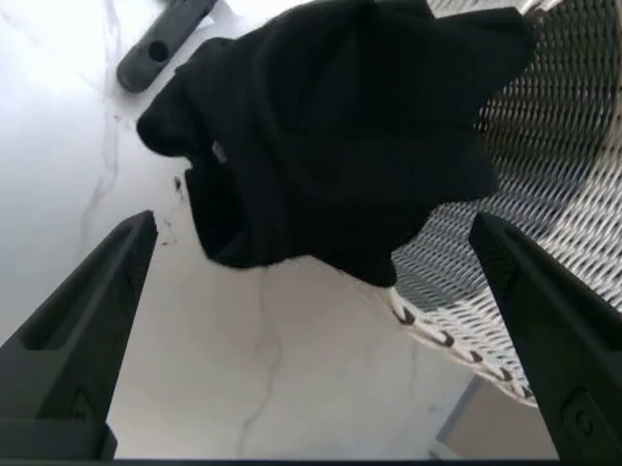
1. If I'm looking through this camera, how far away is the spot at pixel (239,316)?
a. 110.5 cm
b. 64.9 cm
b
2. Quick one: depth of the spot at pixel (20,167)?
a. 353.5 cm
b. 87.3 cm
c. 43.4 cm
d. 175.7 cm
c
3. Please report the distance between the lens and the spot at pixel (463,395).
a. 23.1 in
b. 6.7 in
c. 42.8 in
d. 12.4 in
c
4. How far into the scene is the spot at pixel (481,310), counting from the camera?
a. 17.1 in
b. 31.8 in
a
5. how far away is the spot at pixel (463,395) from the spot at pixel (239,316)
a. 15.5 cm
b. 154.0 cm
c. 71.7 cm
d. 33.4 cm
c
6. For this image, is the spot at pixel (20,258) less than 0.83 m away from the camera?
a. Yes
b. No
a
